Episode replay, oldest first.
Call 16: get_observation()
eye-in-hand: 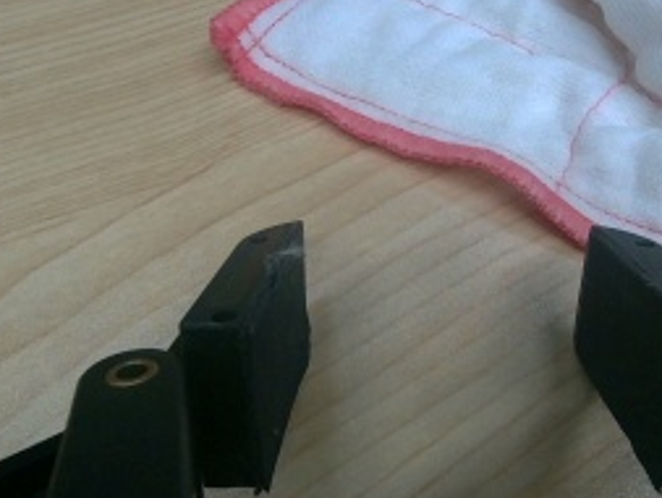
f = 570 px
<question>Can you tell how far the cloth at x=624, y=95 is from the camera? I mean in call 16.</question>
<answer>Estimated at 4.8 inches.</answer>
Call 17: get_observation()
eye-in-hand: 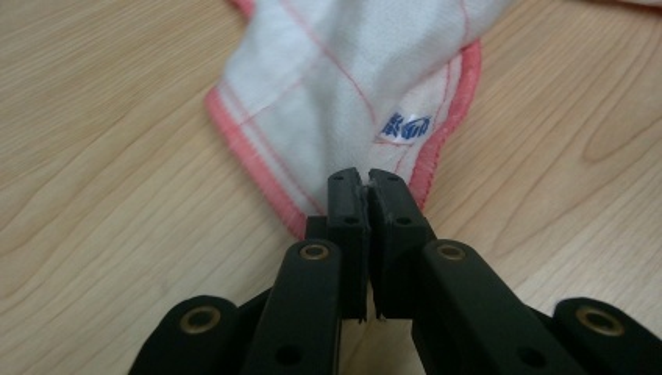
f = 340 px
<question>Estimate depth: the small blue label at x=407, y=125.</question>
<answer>The camera is 4.4 inches from the small blue label at x=407, y=125.</answer>
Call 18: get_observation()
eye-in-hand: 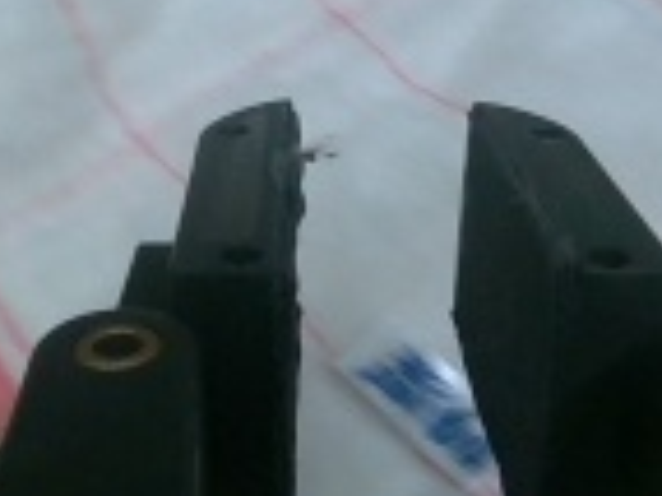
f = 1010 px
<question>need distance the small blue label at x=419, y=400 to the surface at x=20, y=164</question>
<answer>It comes to 3.2 inches.</answer>
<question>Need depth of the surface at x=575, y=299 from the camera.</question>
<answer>Depth: 2.8 inches.</answer>
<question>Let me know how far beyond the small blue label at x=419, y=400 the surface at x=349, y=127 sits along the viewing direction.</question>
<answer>About 1.0 inches further away.</answer>
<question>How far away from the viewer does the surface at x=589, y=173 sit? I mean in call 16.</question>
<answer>It's roughly 4.6 inches from the lens.</answer>
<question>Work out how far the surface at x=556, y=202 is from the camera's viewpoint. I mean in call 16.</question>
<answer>Estimated at 4.5 inches.</answer>
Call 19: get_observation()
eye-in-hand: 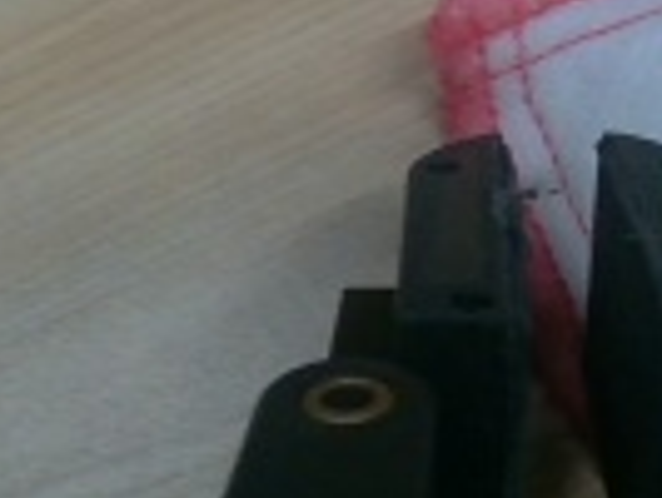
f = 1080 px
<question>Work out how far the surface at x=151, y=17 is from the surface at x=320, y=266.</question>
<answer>Just about 1.6 inches.</answer>
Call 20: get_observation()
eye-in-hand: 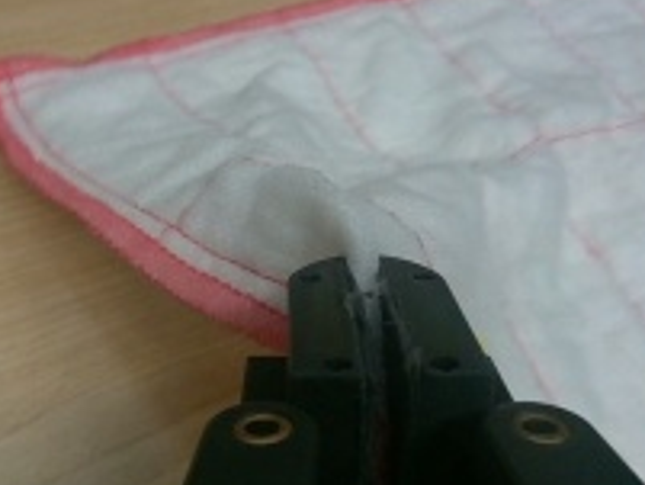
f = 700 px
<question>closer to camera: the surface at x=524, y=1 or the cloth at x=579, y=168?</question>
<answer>That would be the cloth at x=579, y=168.</answer>
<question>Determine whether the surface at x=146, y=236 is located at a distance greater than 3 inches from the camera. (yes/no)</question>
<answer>Yes</answer>
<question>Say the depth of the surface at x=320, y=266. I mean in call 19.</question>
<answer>Looks like 4.6 inches.</answer>
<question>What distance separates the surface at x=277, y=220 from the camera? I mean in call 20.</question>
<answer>5.1 inches, roughly.</answer>
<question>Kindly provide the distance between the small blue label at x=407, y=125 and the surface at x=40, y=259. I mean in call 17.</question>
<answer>It's about 5.2 inches.</answer>
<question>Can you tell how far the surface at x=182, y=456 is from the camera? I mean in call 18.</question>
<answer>The camera is 2.6 inches from the surface at x=182, y=456.</answer>
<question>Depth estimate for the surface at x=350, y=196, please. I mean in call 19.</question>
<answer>Its depth is about 4.7 inches.</answer>
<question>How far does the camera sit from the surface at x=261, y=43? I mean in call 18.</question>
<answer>Roughly 7.6 inches from the viewpoint.</answer>
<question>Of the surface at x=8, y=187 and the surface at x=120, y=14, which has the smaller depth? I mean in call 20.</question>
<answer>The surface at x=8, y=187.</answer>
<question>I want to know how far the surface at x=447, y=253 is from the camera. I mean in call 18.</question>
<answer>Around 6.7 inches.</answer>
